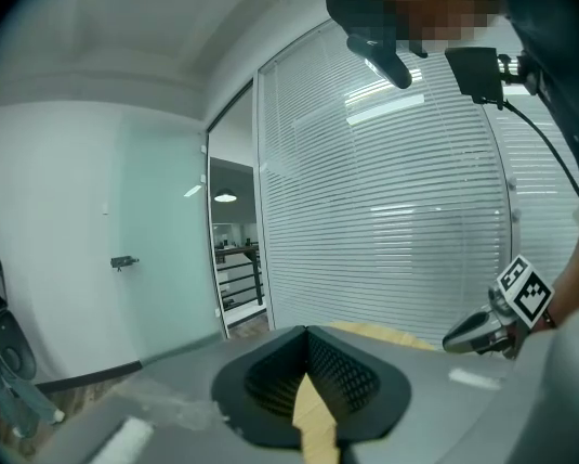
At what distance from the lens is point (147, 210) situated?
1.162m

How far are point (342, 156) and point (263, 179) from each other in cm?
47.3

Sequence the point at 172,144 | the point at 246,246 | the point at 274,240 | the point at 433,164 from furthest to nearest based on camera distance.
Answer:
the point at 246,246, the point at 172,144, the point at 274,240, the point at 433,164

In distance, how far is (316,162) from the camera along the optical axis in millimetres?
713

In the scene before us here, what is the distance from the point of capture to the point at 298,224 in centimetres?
79.2

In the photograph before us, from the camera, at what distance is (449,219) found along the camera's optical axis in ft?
1.272

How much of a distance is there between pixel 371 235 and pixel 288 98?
882mm

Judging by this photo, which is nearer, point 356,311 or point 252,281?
point 356,311

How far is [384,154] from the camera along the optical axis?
1.708 feet

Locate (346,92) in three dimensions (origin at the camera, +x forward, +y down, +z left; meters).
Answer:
(0.583, -0.630, -0.247)

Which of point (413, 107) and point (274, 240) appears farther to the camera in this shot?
point (274, 240)

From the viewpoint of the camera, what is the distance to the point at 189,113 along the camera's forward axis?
142.9 cm

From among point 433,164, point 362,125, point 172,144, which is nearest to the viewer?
point 433,164

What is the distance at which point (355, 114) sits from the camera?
22.61 inches

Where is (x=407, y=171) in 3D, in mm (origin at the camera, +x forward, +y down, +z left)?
(473, -214, -407)

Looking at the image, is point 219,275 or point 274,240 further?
point 219,275

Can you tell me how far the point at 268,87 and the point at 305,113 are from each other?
18.17 inches

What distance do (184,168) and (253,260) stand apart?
1465mm

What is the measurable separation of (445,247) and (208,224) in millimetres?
1770

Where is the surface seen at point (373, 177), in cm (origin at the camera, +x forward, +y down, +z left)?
(55.6, -20.9, -31.5)

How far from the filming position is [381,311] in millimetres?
548

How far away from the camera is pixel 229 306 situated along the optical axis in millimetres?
2006

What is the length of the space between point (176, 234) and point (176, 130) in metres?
1.053
